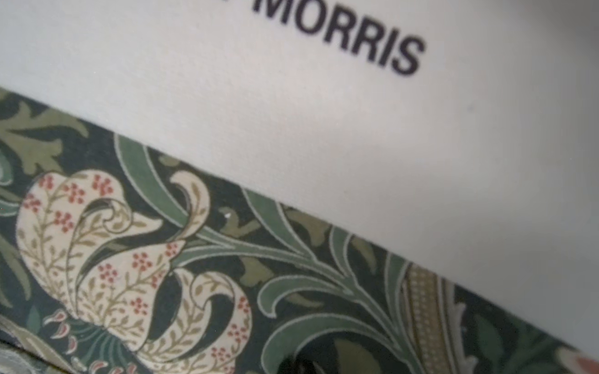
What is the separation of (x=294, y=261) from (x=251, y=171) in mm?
24

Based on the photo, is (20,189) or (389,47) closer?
(389,47)

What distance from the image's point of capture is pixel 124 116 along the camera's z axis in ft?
0.239

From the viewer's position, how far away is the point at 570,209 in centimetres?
6.3

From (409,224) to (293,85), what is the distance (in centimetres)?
3.8

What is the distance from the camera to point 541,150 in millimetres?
60

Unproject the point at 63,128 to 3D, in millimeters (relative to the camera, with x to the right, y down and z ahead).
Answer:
(-58, -13, 77)

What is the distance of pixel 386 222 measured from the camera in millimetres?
70

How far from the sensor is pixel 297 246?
76 millimetres

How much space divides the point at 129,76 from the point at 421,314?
8.6 cm

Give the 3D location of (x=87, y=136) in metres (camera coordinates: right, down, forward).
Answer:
(-0.052, -0.012, 0.076)

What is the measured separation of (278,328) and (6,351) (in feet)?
0.333

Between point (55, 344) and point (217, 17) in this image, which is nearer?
point (217, 17)

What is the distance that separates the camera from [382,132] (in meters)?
0.064

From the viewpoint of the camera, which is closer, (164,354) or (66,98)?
(66,98)

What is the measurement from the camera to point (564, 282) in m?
0.067

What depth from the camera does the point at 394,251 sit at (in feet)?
0.234

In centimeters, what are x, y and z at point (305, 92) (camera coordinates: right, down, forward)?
(0.1, -1.8, 6.4)

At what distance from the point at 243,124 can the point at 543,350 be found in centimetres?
8.7

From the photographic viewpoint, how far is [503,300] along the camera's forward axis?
0.070m

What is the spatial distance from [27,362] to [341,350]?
11.1 centimetres
